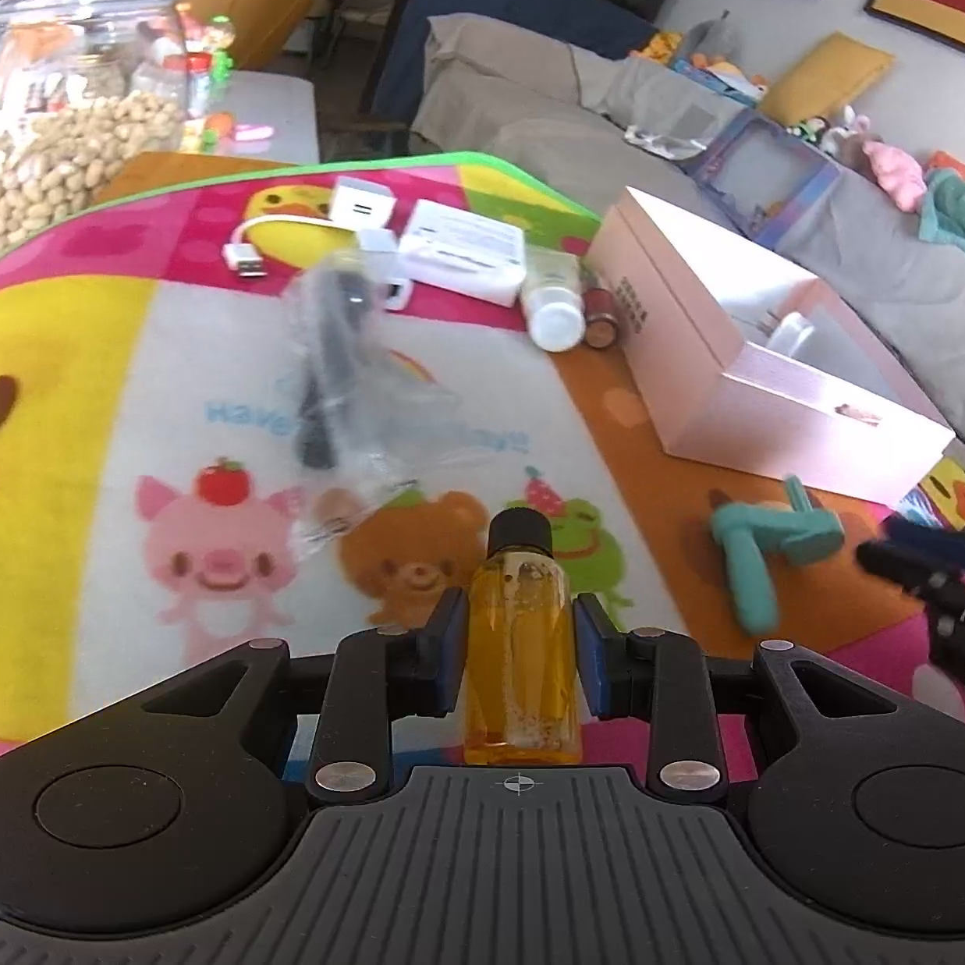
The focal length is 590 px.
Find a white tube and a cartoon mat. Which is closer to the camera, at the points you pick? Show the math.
White tube: at (555, 303), depth ≈ 28.1 cm
Cartoon mat: at (47, 342), depth ≈ 16.9 cm
Depths: 16.9 < 28.1
Answer: cartoon mat
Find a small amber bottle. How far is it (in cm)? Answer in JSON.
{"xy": [521, 669], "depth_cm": 11.8}
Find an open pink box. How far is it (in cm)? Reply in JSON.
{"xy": [789, 412], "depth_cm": 25.7}
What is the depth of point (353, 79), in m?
2.614
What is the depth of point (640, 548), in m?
0.220
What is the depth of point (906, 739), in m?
0.059
